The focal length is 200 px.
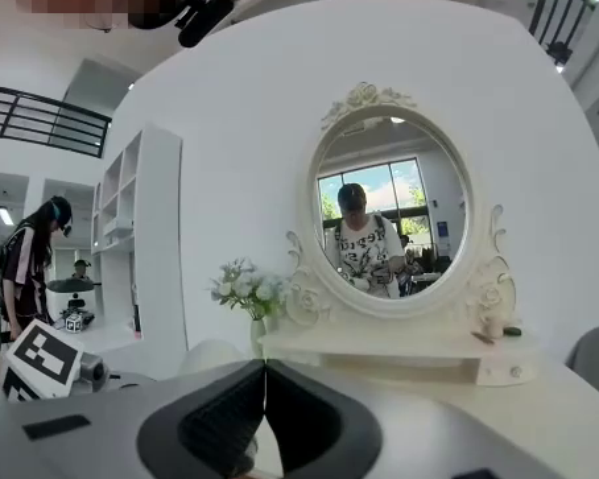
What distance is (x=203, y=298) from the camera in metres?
0.829

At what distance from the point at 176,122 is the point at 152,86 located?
1.078 meters

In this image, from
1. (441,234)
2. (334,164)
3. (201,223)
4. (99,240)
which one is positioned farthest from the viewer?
(99,240)

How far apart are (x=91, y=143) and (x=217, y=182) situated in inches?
125.52

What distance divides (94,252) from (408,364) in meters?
1.968

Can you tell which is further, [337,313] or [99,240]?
[99,240]

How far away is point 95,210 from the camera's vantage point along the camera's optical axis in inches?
43.45

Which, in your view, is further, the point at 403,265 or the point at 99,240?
the point at 99,240

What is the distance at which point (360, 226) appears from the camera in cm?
58.6

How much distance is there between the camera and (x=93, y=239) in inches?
42.85

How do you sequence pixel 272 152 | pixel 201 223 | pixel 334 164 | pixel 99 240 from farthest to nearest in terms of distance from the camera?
pixel 99 240, pixel 201 223, pixel 272 152, pixel 334 164

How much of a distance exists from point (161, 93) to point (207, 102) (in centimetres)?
90.0

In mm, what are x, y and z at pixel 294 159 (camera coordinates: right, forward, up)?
(-11, 678, 280)

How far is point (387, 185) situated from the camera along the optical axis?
57.3 cm

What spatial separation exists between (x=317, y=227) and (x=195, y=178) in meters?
0.703

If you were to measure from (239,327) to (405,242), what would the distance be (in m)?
0.664

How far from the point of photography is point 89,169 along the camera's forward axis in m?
1.835

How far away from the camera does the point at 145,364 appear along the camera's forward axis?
643 millimetres

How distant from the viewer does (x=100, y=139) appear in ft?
6.705

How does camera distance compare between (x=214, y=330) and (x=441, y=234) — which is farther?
(x=214, y=330)

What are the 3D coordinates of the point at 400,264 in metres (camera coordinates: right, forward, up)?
(0.280, 0.536, -0.065)

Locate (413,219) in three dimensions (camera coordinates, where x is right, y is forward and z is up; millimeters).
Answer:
(319, 539, 58)

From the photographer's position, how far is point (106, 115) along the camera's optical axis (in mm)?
2094
